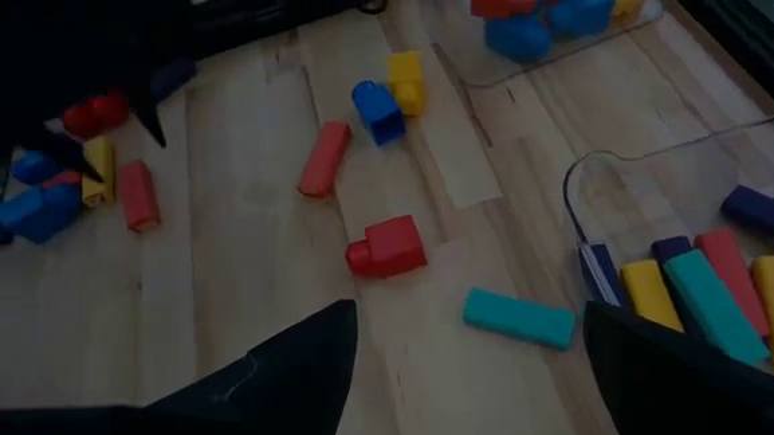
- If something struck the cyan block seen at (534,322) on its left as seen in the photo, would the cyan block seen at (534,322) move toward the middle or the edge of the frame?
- The edge.
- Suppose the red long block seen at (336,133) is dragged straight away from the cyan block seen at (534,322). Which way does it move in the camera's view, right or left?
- Left.
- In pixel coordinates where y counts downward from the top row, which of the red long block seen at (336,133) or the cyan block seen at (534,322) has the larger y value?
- The cyan block.
